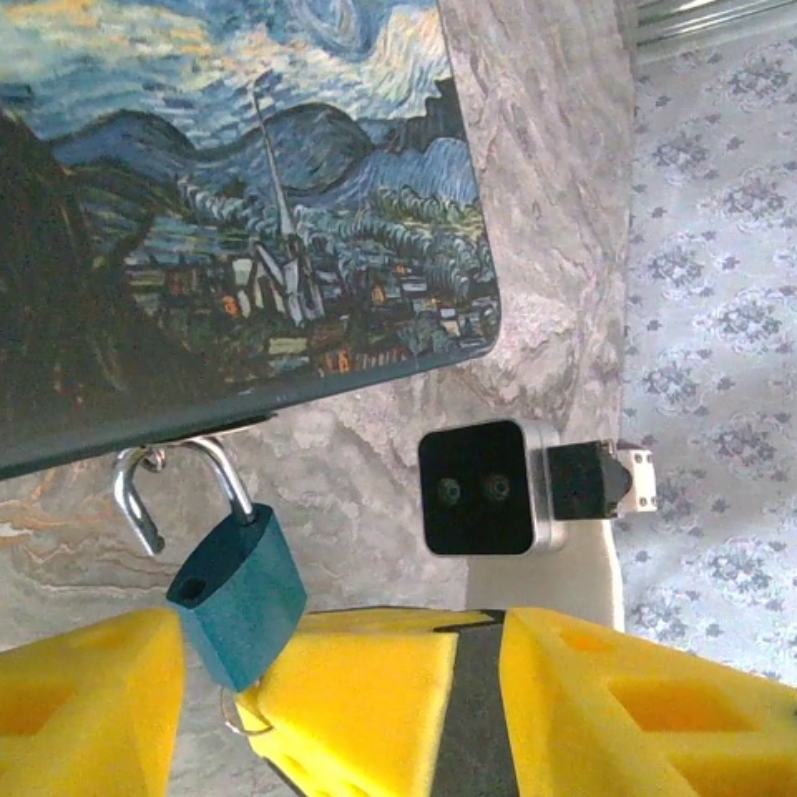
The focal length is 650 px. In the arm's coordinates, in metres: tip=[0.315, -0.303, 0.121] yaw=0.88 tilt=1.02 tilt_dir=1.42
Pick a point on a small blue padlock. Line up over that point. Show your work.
Small blue padlock: at (236, 593)
Where the gripper would land: (211, 610)
Gap right in the picture ≈ 0.004 m
Gap up in the picture ≈ 0.002 m
Picture right, in the arm's axes = (cos(yaw), sin(yaw)) = (cos(0.88), sin(0.88)) = (0.637, 0.771)
Picture up, in the arm's axes = (-sin(yaw), cos(yaw)) = (-0.771, 0.637)
Move = gap right × picture right + gap up × picture up = 0.004 × (0.637, 0.771) + 0.002 × (-0.771, 0.637) = (0.001, 0.004) m
Target = tip + move = (0.315, -0.303) + (0.001, 0.004) = (0.316, -0.299) m
Distance to move = √(0.001² + 0.004²) = 0.004 m
Lined up to begin with (within 0.02 m)? 0.004 < 0.02, so yes
